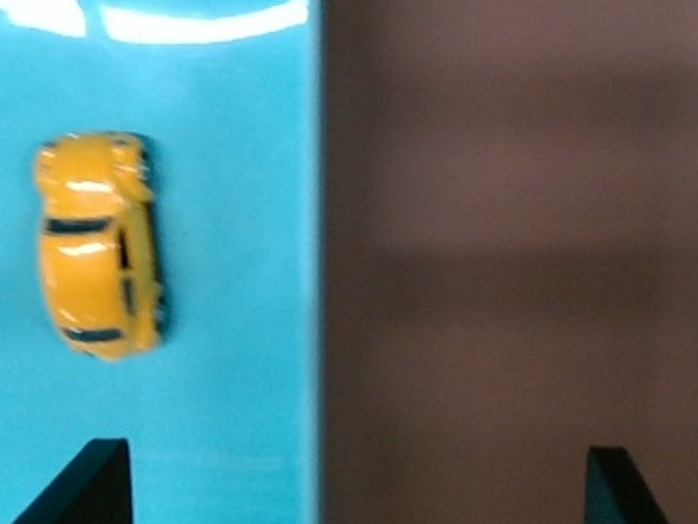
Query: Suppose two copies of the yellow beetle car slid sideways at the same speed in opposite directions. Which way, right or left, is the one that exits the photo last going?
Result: right
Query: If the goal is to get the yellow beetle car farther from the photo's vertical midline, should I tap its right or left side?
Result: right
